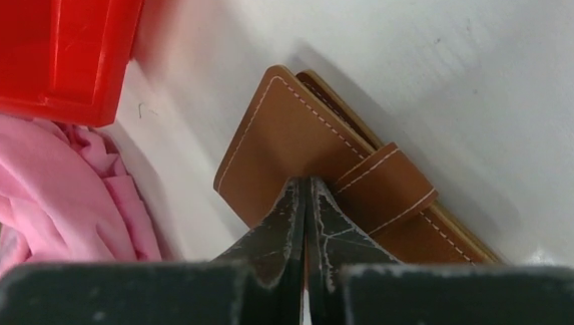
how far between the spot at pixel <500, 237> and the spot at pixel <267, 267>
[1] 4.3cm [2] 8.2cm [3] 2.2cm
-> 2
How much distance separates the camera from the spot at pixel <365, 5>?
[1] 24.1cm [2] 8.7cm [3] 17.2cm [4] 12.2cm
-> 4
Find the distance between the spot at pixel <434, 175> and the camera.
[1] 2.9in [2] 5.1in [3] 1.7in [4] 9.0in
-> 2
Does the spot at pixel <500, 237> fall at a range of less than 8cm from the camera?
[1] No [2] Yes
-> 1
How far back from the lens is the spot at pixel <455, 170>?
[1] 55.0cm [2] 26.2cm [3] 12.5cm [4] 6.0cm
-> 3
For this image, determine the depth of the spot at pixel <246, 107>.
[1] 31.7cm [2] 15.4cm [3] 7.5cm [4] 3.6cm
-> 2
